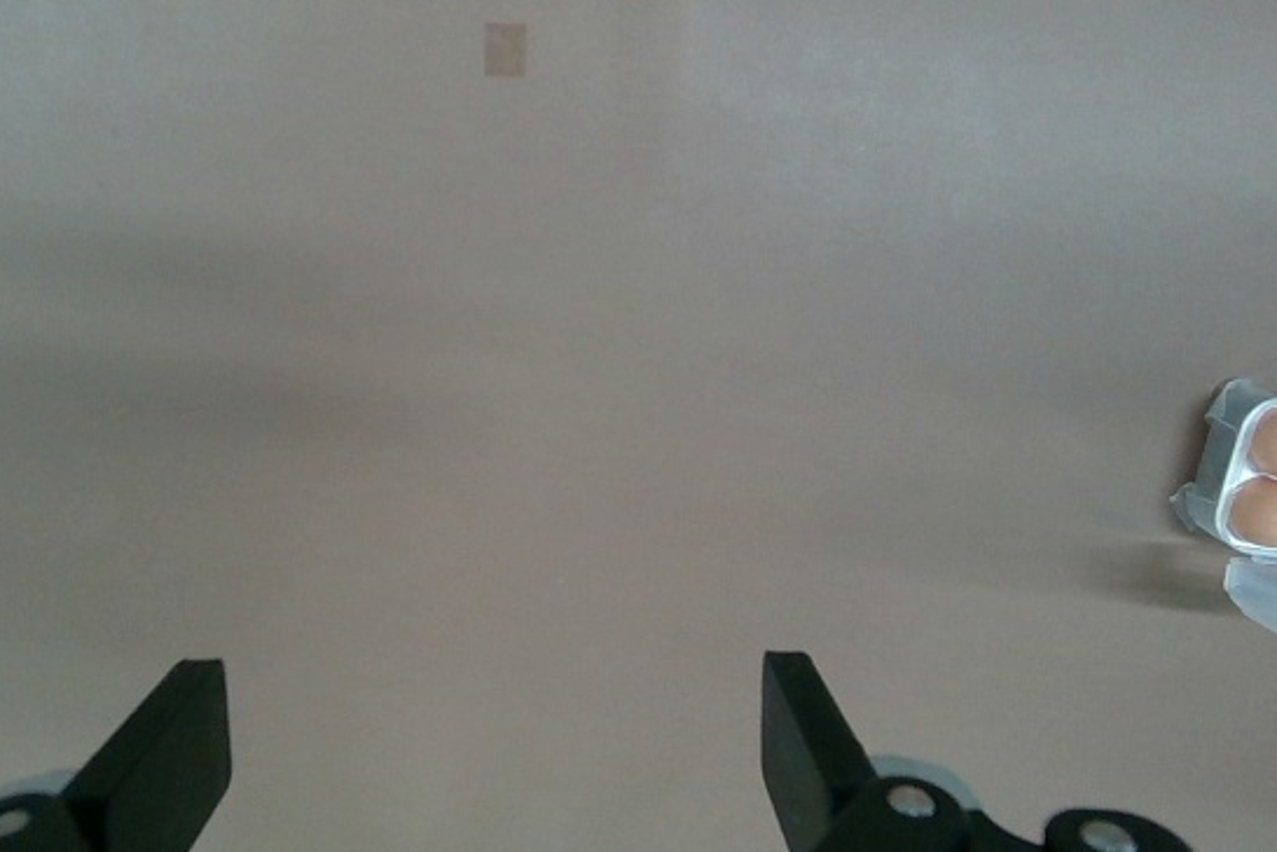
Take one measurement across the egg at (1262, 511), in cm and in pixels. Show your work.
Physical size ≈ 3.9 cm
Endpoints: (1262, 478), (1262, 544)
Size in pixels = 544 − 478 = 66 px
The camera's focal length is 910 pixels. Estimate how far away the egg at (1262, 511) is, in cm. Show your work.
Depth = focal length × physical size ÷ size in pixels = 910 × 3.9 ÷ 66 = 53.8 cm
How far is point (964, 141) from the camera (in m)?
0.54
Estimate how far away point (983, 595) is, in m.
0.60
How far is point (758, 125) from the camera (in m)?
0.54
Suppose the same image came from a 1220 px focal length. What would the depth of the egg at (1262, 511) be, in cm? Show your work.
Depth = focal length × physical size ÷ size in pixels = 1220 × 3.9 ÷ 66 = 72.1 cm
